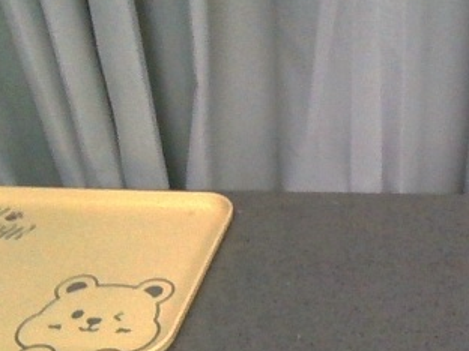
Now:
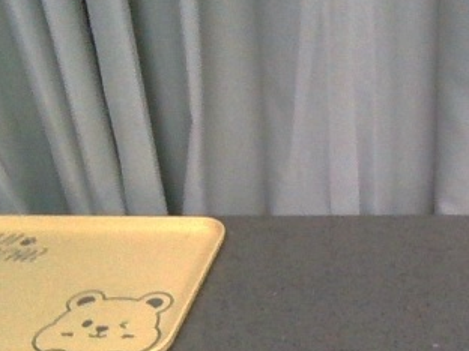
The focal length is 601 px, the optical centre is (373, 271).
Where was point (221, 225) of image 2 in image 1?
[229, 202]
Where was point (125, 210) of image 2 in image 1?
[122, 183]
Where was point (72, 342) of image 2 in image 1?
[61, 337]
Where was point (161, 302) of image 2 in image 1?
[161, 290]
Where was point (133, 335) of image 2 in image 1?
[129, 329]
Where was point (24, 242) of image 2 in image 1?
[10, 217]
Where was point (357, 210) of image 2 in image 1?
[379, 188]
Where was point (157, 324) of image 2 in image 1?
[156, 317]
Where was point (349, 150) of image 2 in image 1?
[373, 121]
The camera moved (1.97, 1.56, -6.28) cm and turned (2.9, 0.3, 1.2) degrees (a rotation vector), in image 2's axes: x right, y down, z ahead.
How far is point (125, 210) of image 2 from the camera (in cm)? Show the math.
Match in image 1: (122, 183)
Lens distortion: small
Corrected for the turn = (122, 183) rotated by (-2.9, -0.3, -1.2) degrees = (118, 219)
Shift in y = 219 - 210 = 9 px, too small to triangulate
Estimated depth ≈ 67.8 cm
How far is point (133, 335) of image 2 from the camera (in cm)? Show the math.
Match in image 1: (129, 329)
Lens distortion: small
Corrected for the turn = (129, 329) rotated by (-2.9, -0.3, -1.2) degrees = (125, 365)
Shift in y = 365 - 335 = 30 px
Pixels from centre = 365 - 271 = 94 px
Depth = (focal length · move down - pixels from centre · move ahead) / shift = (601 · 1.56 - 94 · (-6.28)) / 30 = (937.56 - (-590.32)) / 30 = 1527.88 / 30 = 50.9 cm
